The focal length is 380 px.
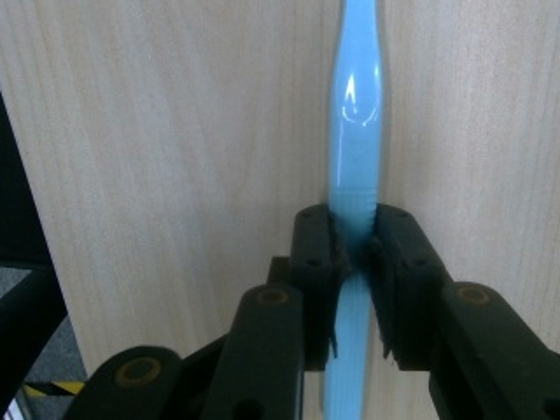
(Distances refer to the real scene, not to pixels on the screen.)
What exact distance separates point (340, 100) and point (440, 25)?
0.029 meters

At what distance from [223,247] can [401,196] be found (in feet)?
0.183

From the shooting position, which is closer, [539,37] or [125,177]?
[539,37]

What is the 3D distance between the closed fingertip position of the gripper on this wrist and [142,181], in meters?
0.062

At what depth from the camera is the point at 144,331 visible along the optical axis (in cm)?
13.8

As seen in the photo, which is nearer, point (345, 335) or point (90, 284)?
point (345, 335)

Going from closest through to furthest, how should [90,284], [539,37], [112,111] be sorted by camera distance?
1. [539,37]
2. [112,111]
3. [90,284]

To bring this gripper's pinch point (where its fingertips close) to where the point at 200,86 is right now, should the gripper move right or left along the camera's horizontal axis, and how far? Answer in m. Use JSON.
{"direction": "left", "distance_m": 0.040}

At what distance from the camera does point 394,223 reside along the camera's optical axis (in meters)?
0.086

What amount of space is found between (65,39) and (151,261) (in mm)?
66

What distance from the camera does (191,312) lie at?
132 millimetres

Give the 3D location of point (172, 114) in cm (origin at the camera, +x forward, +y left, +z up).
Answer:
(10.5, 2.8, 2.6)

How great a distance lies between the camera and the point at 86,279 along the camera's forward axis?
0.132 m

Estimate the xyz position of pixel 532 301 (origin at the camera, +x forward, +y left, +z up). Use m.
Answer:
(0.110, -0.078, -0.029)

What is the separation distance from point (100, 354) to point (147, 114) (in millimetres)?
93

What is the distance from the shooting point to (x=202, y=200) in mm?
114

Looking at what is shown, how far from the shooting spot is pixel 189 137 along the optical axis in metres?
0.106

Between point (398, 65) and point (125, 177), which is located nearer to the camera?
point (398, 65)

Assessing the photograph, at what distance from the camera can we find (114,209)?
0.392ft

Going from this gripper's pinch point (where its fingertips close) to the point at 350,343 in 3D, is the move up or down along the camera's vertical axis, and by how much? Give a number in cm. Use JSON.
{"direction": "down", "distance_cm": 2.8}

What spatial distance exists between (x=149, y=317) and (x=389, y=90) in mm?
107

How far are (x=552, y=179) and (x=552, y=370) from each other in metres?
0.065

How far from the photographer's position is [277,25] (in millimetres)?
91

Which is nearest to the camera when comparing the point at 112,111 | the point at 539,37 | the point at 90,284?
the point at 539,37

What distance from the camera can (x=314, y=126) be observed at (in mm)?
100

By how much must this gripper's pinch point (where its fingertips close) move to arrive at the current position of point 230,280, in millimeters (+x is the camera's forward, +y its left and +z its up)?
(13, 35, -14)

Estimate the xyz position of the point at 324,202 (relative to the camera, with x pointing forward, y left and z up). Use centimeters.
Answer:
(9.1, -1.1, 0.2)
